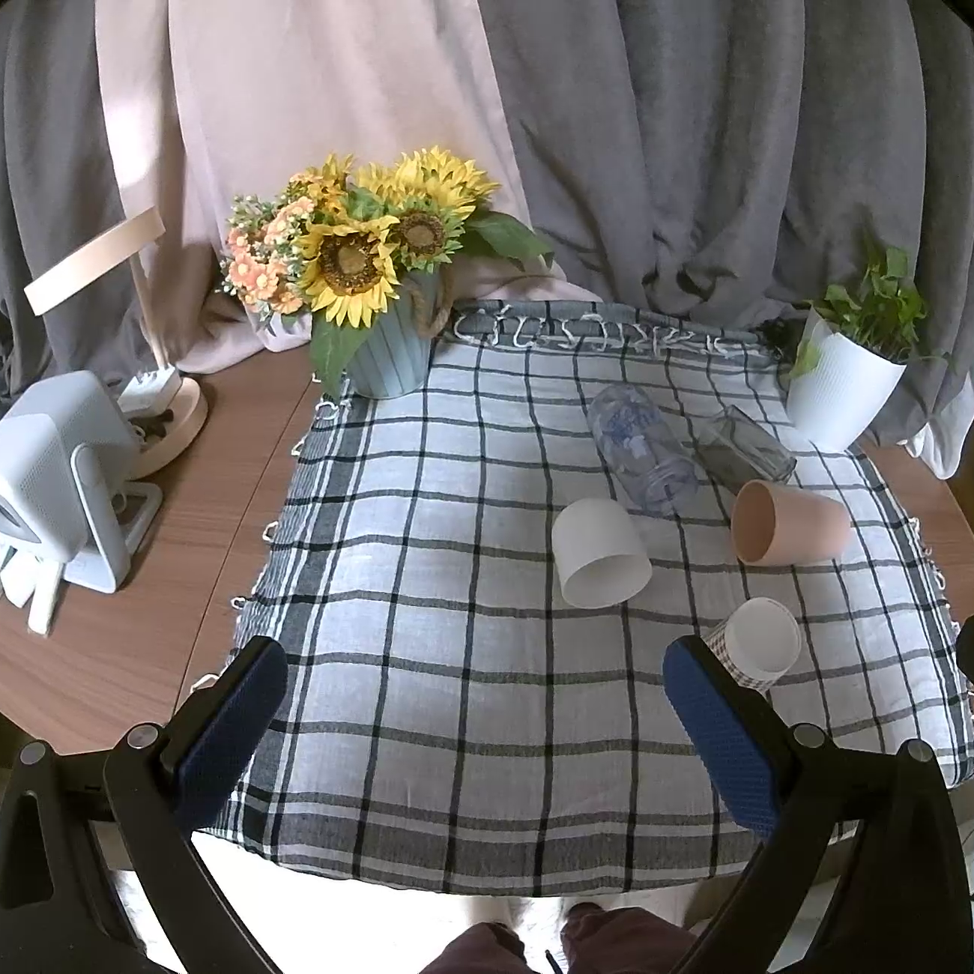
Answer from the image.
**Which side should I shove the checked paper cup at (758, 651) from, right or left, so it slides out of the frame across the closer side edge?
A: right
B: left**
B

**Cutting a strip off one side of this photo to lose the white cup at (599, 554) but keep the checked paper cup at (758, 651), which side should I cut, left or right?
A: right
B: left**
B

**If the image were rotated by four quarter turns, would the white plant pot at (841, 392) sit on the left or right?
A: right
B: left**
A

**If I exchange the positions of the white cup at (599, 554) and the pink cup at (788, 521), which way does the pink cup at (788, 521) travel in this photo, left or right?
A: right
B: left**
B

